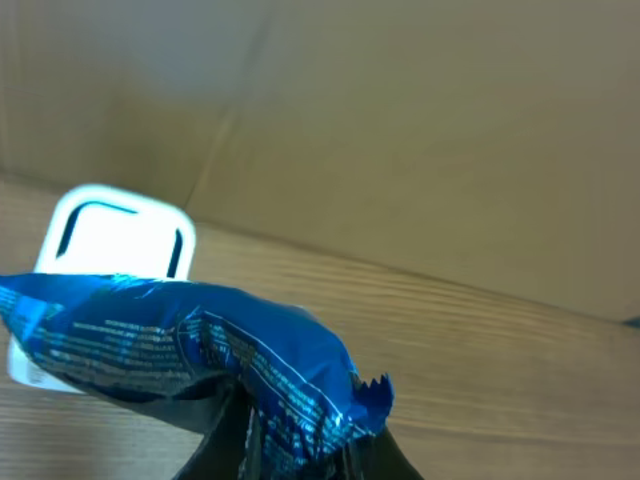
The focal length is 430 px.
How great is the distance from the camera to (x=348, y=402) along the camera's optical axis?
7.3cm

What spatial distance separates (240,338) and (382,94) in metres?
0.240

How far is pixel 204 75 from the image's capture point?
0.269 m

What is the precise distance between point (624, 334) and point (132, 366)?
28.44 inches

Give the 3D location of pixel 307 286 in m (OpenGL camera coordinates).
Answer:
(-0.013, -0.044, -0.418)

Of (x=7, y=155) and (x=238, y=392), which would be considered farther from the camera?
(x=7, y=155)

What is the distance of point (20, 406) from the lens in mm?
269

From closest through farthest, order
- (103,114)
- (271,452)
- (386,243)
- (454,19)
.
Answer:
(271,452) → (454,19) → (103,114) → (386,243)

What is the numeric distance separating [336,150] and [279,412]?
0.277 meters

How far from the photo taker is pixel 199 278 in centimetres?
36.9

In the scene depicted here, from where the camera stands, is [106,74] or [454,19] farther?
[106,74]

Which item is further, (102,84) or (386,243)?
(386,243)

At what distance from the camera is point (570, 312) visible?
59.7 centimetres

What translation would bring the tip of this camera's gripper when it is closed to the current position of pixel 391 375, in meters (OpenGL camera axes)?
(0.072, -0.095, -0.321)

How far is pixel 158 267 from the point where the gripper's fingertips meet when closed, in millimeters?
204

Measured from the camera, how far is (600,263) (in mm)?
490

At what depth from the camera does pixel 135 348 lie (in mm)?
103

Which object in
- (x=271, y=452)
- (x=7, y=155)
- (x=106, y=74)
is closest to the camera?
(x=271, y=452)

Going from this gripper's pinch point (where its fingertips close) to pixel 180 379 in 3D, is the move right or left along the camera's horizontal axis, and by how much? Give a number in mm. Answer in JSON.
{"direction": "left", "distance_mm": 27}

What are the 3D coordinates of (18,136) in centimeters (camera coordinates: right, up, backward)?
(-22.2, 7.6, -30.5)

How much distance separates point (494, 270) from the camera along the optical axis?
0.497m

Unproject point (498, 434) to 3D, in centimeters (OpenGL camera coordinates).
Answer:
(17.9, -19.6, -44.3)

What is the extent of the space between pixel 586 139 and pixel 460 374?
0.255 metres

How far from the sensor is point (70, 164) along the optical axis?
0.333 m

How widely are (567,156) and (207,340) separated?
343 mm

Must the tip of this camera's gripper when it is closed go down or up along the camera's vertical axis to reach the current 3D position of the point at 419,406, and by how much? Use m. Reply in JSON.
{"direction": "down", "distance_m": 0.123}

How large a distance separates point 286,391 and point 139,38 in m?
0.245
